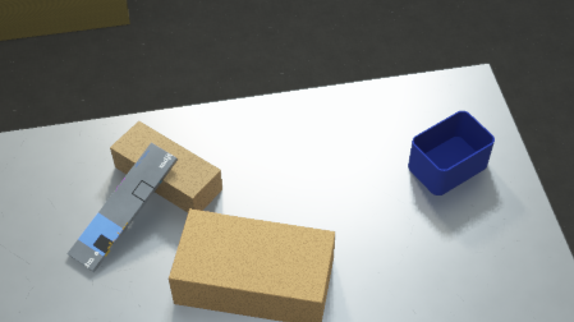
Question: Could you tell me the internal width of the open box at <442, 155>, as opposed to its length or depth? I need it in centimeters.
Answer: 6.1

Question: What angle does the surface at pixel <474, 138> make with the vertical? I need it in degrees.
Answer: 1

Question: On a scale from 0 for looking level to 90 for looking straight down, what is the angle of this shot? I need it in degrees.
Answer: 52

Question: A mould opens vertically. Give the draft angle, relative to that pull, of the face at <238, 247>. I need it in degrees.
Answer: 90

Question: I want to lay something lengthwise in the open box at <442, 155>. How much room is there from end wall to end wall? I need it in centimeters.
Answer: 8.7

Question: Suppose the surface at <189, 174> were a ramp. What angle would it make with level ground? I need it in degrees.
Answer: 0

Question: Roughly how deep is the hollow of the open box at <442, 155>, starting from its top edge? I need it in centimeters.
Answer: 4.9

